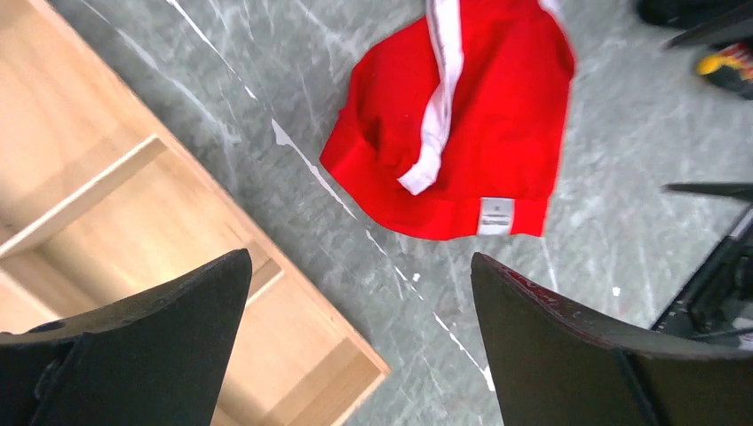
Q: Imagine arms parked at each side of the frame. Which arm, right or left, would need to stretch less to reach the wooden tray at [118, 215]?
A: Left.
Q: Left or right: which direction should I push the wooden tray at [118, 215] to close its gap with the photo's centre line?
A: Right.
